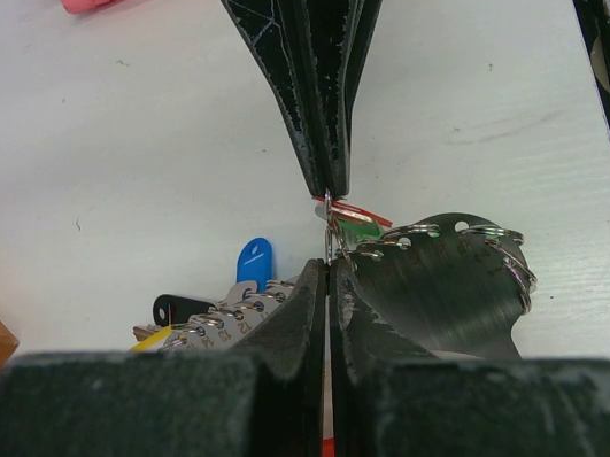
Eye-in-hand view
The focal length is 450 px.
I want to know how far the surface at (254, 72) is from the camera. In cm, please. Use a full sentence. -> The surface at (254, 72) lies at roughly 28.6cm from the camera.
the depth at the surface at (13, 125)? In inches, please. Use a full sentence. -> The surface at (13, 125) has a depth from the camera of 14.8in.
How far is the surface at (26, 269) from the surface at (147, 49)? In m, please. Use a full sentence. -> distance from the surface at (26, 269) to the surface at (147, 49) is roughly 0.178m
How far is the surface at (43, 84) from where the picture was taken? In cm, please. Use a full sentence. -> The range from the camera to the surface at (43, 84) is 38.4cm.
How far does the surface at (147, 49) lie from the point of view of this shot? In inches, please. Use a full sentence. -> The surface at (147, 49) sits 13.5in from the camera.
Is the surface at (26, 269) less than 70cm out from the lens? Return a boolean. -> True
